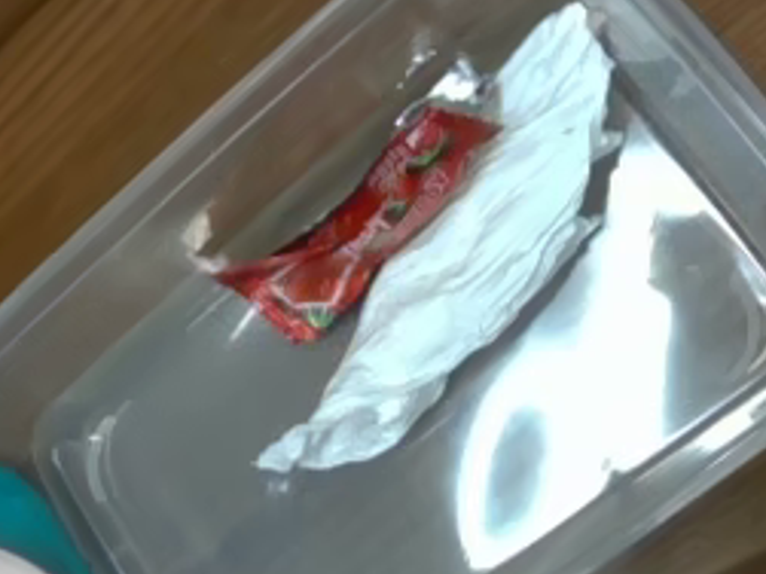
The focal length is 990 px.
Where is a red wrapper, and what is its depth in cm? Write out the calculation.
Pixel: (343, 236)
Edge pixels: (262, 310), (489, 124)
Apparent size = √((489 − 262)² + (310 − 124)²) = 293 px
Actual size ≈ 11.4 cm
Distance = focal length × actual size / apparent size = 990 × 11.4 / 293 = 38.5 cm
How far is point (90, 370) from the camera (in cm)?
43.9
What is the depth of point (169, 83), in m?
0.448
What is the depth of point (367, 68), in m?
0.349
